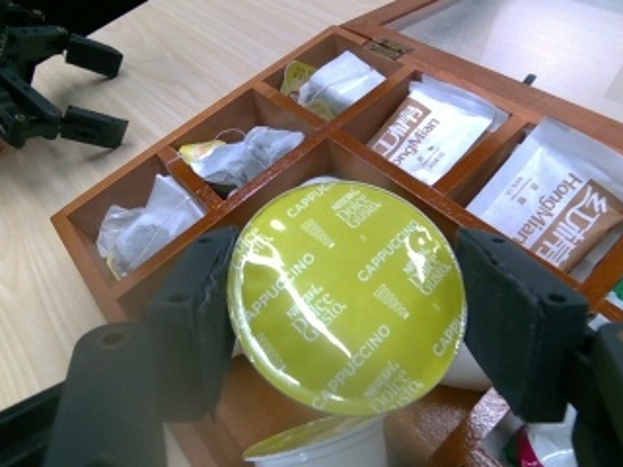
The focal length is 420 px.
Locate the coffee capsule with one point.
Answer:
(345, 296)

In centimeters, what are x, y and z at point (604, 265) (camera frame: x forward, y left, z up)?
(14.3, -9.9, -1.1)

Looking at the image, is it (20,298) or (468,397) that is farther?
(20,298)

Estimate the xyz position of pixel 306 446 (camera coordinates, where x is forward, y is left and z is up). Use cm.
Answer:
(12.9, 0.1, -6.5)

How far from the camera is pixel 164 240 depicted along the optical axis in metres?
0.204

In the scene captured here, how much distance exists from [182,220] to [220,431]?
0.313 ft

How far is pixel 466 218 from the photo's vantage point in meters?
0.164

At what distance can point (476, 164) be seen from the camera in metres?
0.179

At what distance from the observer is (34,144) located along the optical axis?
0.329 m

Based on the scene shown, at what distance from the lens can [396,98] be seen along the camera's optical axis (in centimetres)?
22.1

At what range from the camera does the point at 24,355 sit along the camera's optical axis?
0.225 meters

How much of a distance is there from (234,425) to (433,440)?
0.275 feet

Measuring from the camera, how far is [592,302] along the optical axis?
0.137 metres

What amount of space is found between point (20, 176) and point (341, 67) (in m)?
0.250

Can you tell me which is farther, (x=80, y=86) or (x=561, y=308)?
(x=80, y=86)

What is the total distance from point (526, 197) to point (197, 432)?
0.155 m

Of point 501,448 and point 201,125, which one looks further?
point 201,125

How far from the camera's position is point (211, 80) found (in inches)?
13.44
